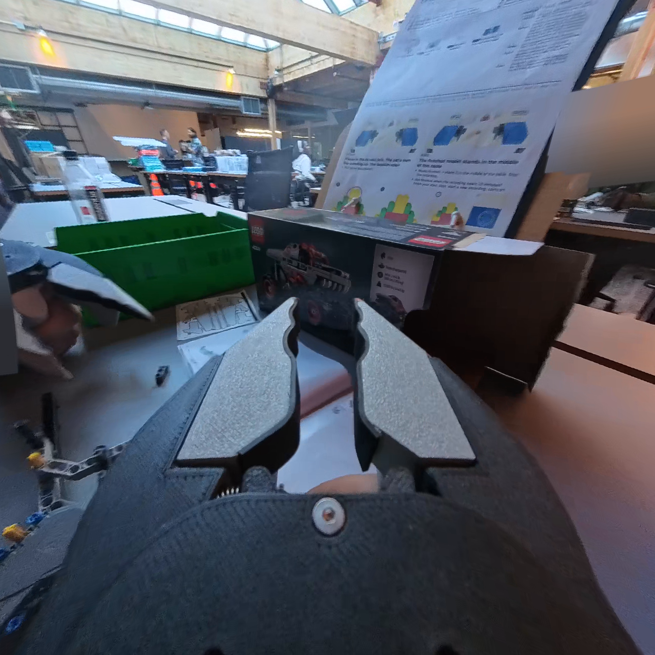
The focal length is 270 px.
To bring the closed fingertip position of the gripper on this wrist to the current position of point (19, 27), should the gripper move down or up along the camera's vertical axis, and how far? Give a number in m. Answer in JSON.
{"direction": "up", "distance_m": 4.859}

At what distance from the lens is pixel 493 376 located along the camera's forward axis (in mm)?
300

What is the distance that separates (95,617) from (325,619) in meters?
0.032

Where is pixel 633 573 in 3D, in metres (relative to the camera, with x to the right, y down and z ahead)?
(0.174, 0.140, 0.157)

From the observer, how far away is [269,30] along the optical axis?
4491 mm

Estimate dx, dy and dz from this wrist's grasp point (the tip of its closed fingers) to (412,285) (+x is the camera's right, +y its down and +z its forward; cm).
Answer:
(7.5, -2.3, 8.8)

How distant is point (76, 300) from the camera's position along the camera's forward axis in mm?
283

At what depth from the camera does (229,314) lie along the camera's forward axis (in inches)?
16.28

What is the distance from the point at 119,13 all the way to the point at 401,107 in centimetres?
783.7

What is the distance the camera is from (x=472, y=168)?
13.20 inches

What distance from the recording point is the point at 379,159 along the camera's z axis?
414 millimetres

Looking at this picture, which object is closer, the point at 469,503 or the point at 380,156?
the point at 469,503

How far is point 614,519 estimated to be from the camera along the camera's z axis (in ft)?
0.592

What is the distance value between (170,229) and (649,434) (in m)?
0.739

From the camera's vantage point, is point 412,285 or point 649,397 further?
point 649,397

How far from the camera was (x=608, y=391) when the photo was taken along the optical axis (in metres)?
0.282

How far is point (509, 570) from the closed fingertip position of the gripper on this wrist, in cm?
12.5

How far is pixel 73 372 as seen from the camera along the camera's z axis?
302mm

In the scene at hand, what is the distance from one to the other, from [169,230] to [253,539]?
0.643 meters

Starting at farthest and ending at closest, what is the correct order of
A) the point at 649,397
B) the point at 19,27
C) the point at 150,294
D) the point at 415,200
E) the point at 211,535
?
the point at 19,27, the point at 150,294, the point at 415,200, the point at 649,397, the point at 211,535

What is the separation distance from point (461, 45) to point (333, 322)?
0.423m

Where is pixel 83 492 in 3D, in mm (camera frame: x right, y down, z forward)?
(-171, 116, 193)

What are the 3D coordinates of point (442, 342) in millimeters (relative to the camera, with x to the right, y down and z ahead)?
(122, 16, 292)

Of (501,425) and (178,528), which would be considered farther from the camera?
(501,425)

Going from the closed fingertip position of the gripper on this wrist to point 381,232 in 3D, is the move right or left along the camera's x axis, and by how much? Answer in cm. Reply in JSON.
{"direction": "right", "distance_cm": 5.4}

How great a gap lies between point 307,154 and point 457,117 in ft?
16.947

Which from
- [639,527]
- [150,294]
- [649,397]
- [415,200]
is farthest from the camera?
[150,294]
